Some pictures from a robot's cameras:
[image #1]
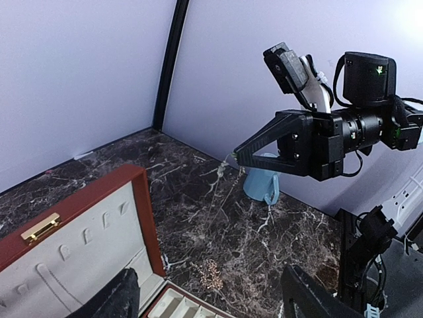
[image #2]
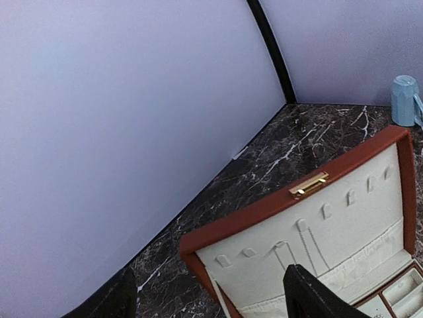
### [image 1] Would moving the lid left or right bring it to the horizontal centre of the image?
right

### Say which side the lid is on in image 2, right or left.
right

